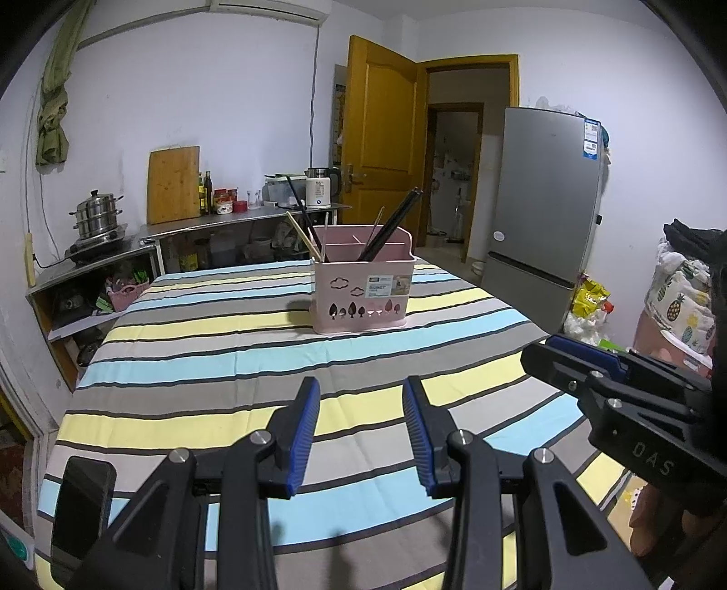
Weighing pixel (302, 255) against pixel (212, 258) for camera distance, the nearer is pixel (212, 258).
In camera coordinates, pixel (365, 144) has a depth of 1.62 m.
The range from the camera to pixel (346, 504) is 0.19 m.
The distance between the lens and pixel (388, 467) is 0.22 m.
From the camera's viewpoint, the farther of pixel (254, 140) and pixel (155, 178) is pixel (254, 140).
